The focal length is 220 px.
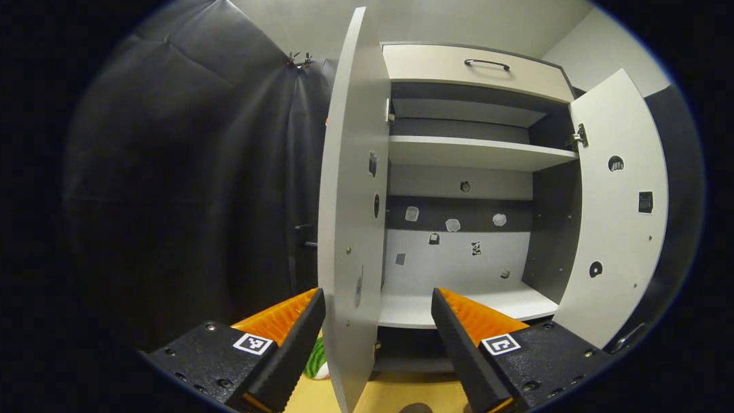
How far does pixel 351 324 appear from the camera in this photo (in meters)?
0.222

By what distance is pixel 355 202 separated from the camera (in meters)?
0.224

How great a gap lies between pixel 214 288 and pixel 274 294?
10.83 inches

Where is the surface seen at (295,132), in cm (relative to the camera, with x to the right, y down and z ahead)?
(-27.7, -31.2, 74.4)

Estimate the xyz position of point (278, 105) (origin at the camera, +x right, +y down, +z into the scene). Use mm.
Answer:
(-339, -420, 681)

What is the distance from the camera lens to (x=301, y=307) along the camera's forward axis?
125mm

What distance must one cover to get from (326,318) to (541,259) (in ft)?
2.079

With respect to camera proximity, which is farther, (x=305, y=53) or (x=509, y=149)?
(x=305, y=53)

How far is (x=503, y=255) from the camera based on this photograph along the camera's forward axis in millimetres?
610

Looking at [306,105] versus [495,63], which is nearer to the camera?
[495,63]

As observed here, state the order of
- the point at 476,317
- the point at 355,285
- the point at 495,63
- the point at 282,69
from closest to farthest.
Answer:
the point at 476,317 < the point at 355,285 < the point at 495,63 < the point at 282,69

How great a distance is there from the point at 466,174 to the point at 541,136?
301 millimetres

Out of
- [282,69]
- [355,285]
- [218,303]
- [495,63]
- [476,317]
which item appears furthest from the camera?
[282,69]

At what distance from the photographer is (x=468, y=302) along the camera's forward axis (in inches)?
4.55

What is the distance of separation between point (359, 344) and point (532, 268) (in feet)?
1.938

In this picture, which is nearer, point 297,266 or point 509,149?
point 509,149

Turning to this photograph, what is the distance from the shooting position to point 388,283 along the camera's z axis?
27.16 inches

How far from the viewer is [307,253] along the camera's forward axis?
2.428 ft

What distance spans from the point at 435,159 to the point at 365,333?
50.1 cm

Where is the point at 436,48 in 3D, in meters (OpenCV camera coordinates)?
(0.168, -0.448, 0.381)

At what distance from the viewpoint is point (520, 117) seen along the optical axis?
1.583 feet

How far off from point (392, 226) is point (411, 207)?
9.1cm

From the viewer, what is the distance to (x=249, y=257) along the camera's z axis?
572 millimetres
